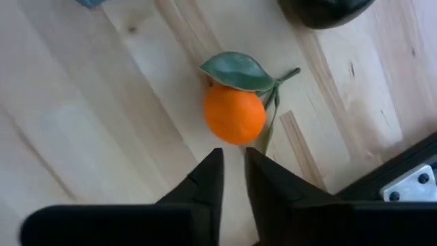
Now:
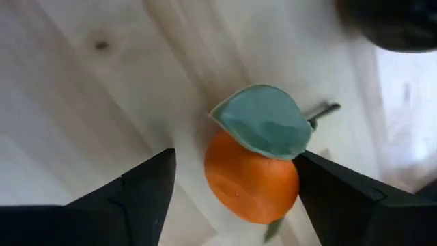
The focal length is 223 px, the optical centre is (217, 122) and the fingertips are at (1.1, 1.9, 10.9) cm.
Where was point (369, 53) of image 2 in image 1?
[312, 38]
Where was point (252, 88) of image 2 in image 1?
[225, 53]
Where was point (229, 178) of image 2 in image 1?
[218, 111]
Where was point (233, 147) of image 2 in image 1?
[218, 89]
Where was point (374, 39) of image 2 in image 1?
[309, 20]
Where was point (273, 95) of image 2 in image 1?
[239, 57]
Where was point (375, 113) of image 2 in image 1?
[328, 84]
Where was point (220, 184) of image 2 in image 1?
[214, 119]
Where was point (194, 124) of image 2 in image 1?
[191, 84]
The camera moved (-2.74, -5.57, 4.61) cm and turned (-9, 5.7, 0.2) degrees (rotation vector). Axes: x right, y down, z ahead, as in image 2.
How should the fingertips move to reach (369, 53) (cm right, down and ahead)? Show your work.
In image 1: (312, 38)
Lens distortion: small
Corrected for the turn = (312, 38) rotated by (9, -5.7, -0.2) degrees = (292, -1)
Shift in x = 292 - 369 = -77 px
Pixels from centre = 292 - 217 = 75 px
Depth = (focal length * move right - pixels from centre * move ahead) / shift = (223 * (-2.74) - 75 * 4.61) / (-77) = (-611.02 - 345.75) / (-77) = -956.77 / (-77) = 12.4 cm
Right of the camera = (x - centre x) * depth / focal length = (369 - 217) * 12.4 / 223 = 8.5 cm
Down from the camera = (y - centre y) * depth / focal length = (53 - 122) * 12.4 / 223 = -3.8 cm
Offset = (right, down, depth) - fingertips = (8.5, -3.8, 12.4) - (1.1, 1.9, 10.9) = (7.4, -5.7, 1.5) cm
Is that point where the fingertips would close? no
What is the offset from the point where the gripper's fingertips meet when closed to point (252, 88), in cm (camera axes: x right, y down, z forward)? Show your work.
In image 1: (225, 53)
Lens distortion: small
Corrected for the turn = (225, 53) rotated by (9, -5.7, -0.2) degrees = (202, 12)
Shift in y = 12 - 88 = -76 px
Pixels from centre = 12 - 122 = -110 px
Depth = (focal length * move down - pixels from centre * move ahead) / shift = (223 * (-5.57) - (-110) * 4.61) / (-76) = (-1242.11 - (-507.1)) / (-76) = -735.01 / (-76) = 9.7 cm
Right of the camera = (x - centre x) * depth / focal length = (252 - 217) * 9.7 / 223 = 1.5 cm
Down from the camera = (y - centre y) * depth / focal length = (88 - 122) * 9.7 / 223 = -1.5 cm
Offset = (right, down, depth) - fingertips = (1.5, -1.5, 9.7) - (1.1, 1.9, 10.9) = (0.4, -3.4, -1.2) cm
Is that point where the fingertips would close? no
